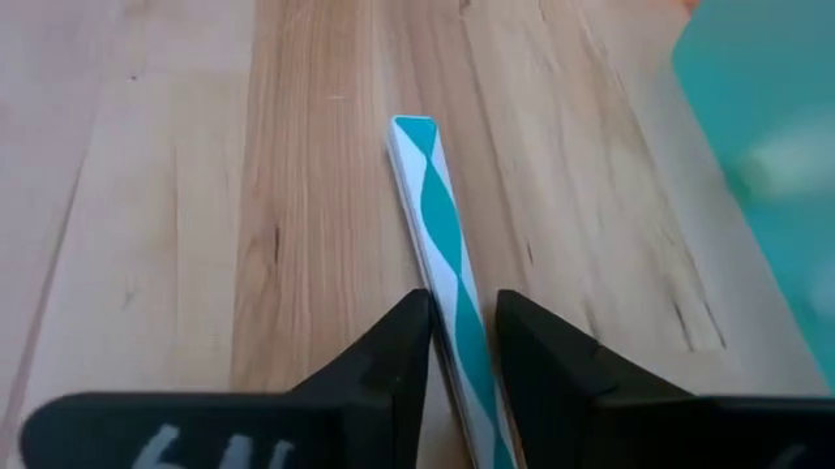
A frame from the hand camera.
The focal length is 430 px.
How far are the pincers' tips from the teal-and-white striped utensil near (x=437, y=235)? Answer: 0.021 m away.
